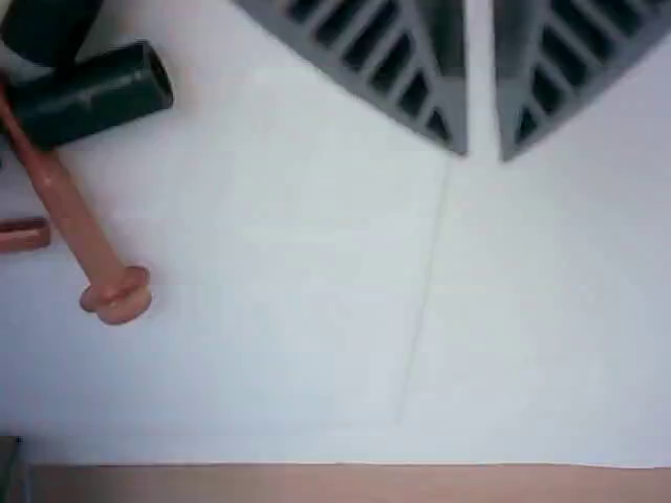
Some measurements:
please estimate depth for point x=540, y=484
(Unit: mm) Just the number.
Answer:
211
